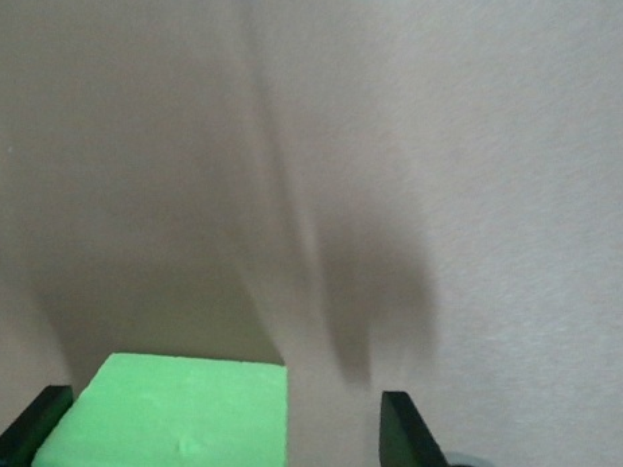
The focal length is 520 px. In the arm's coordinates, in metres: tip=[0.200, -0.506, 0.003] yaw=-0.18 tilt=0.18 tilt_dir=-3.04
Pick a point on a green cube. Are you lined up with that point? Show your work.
Green cube: at (163, 442)
Spot straight below the gripper: (228, 417)
Offset right in the picture: about -0.006 m
Offset up in the picture: about 0.013 m, ignoring height (the point only appears below the landing spot because of the viewpoint)
Picture right, in the arm's axes = (cos(yaw), sin(yaw)) = (cos(-0.18), sin(-0.18)) = (0.984, -0.179)
Picture up, in the arm's axes = (-sin(yaw), cos(yaw)) = (0.179, 0.984)
Move = offset right * picture right + offset up * picture up = -0.006 * (0.984, -0.179) + 0.013 * (0.179, 0.984) = (-0.004, 0.014) m
Target = tip + move = (0.200, -0.506) + (-0.004, 0.014) = (0.196, -0.492) m
Distance to move = sqrt((-0.004)^2 + 0.014^2) = 0.015 m
Lined up (within 0.02 m)? 0.015 < 0.02, so yes
